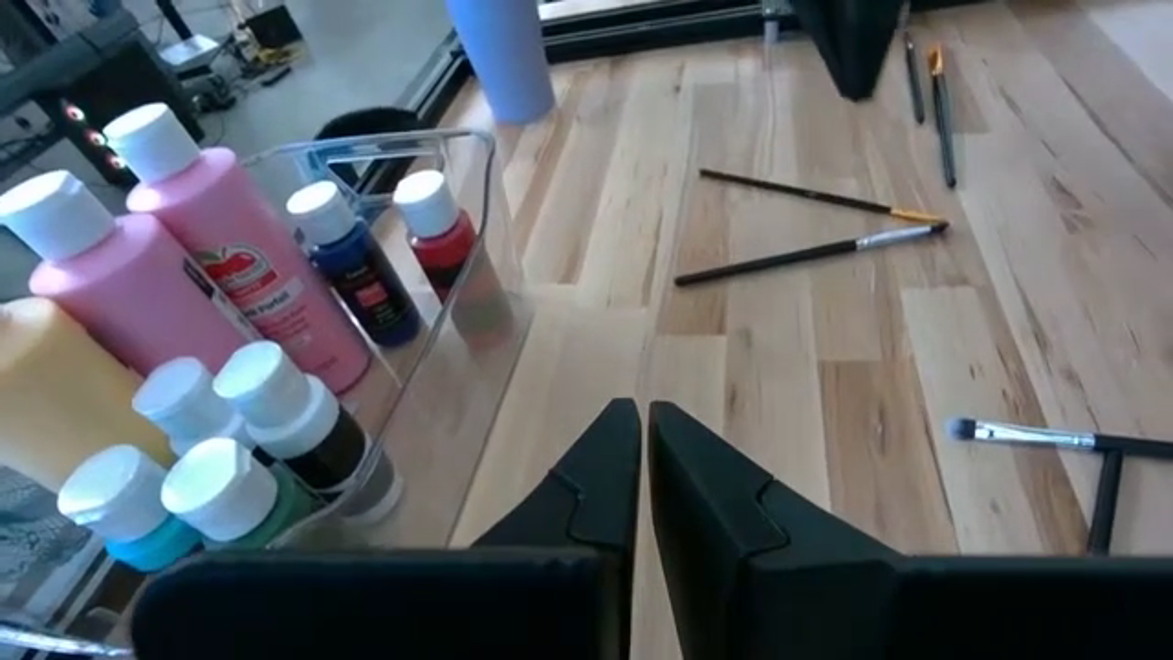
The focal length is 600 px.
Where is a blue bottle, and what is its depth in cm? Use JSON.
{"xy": [349, 257], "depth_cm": 31.2}
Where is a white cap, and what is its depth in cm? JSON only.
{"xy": [149, 138], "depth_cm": 23.7}
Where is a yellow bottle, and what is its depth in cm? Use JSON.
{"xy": [66, 385], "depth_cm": 20.4}
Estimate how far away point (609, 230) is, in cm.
39.8
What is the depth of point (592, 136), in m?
0.488
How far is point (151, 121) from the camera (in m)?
0.237
